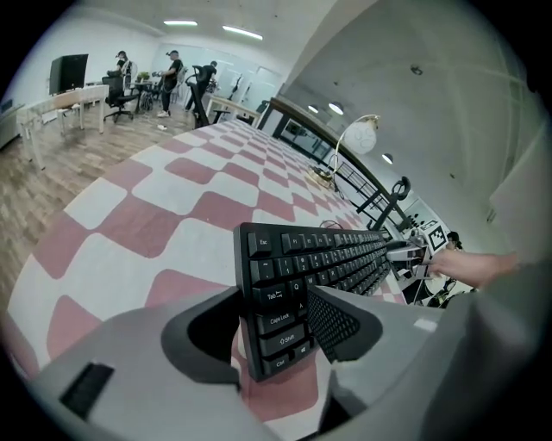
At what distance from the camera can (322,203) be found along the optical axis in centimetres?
42.2

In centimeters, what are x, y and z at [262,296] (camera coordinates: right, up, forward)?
(-1.0, -6.0, 9.6)

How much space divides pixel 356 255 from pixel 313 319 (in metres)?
0.112

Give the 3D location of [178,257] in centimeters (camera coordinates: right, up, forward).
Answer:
(-9.9, -3.7, 11.4)

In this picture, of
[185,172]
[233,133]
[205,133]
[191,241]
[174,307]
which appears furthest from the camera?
[233,133]

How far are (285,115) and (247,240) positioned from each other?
1.143 meters

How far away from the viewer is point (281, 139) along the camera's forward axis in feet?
3.419

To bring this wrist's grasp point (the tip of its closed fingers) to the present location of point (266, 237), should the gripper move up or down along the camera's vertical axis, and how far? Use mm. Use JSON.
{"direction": "up", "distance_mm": 40}

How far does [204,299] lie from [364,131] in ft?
2.164

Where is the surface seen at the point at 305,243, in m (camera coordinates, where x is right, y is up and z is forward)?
(0.030, -0.021, 0.125)

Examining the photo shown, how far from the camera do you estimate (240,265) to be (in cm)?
10.3

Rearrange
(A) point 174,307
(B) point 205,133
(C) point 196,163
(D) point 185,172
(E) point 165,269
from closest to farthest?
(A) point 174,307, (E) point 165,269, (D) point 185,172, (C) point 196,163, (B) point 205,133

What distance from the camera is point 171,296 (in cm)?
8.9

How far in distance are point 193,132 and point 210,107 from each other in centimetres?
264.3

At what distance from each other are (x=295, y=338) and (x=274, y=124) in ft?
4.123

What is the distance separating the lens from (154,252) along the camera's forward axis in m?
0.102

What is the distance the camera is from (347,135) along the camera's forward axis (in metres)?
0.455

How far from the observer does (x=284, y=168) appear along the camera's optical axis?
0.468 m

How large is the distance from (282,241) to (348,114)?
6.256 metres

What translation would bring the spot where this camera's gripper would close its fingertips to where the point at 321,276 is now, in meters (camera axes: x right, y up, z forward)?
(0.038, -0.002, 0.013)

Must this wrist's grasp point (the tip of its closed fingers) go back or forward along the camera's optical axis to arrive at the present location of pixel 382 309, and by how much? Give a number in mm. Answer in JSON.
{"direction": "back", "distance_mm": 55}

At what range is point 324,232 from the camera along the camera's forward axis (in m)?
0.142

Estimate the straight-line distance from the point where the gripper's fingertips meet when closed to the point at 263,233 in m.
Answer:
0.047

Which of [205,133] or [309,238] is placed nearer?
[309,238]

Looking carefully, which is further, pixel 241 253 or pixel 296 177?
pixel 296 177

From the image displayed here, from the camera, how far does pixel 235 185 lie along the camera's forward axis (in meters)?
0.244

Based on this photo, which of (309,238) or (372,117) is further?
(372,117)
